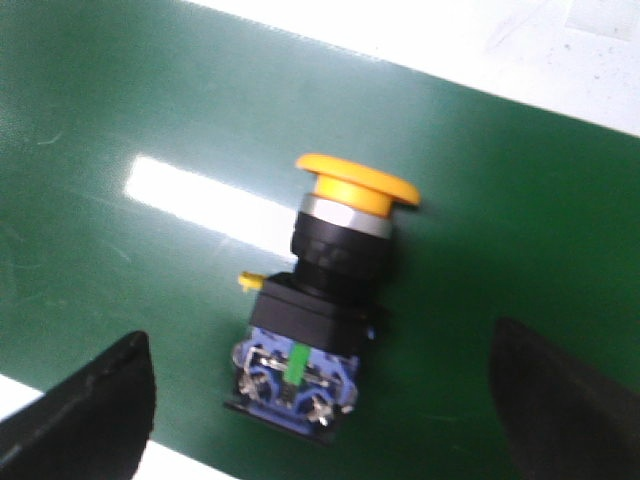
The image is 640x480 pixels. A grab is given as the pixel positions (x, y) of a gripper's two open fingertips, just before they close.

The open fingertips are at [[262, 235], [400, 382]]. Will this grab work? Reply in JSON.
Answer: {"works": true}

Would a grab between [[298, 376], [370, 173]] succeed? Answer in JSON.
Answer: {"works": false, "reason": "finger_hits_object"}

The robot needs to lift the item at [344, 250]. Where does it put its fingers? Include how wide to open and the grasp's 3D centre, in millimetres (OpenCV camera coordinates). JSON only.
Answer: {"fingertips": [[245, 266], [407, 319]], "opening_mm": 55, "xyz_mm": [3, 21, 159]}

